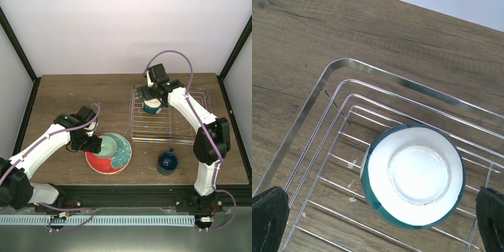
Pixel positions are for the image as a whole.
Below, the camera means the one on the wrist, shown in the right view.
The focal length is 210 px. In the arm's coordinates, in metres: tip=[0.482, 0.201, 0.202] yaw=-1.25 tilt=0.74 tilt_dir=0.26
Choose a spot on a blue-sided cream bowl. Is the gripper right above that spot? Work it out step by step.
Blue-sided cream bowl: pixel (414, 173)
Spot straight below the gripper: (376, 195)
Offset right in the image ≈ 0.034 m
Offset up in the image ≈ 0.019 m
Image right, in the arm's axes = (cos(yaw), sin(yaw)) = (cos(-1.25), sin(-1.25)) = (0.315, -0.949)
Image up, in the arm's axes = (-sin(yaw), cos(yaw)) = (0.949, 0.315)
Move = offset right × image right + offset up × image up = 0.034 × (0.315, -0.949) + 0.019 × (0.949, 0.315) = (0.029, -0.026) m
Goal = tip + move = (0.482, 0.201) + (0.029, -0.026) = (0.511, 0.175) m
Distance to move = √(0.029² + (-0.026)²) = 0.039 m
Lined up (within 0.02 m)? 0.039 ≥ 0.02, so no
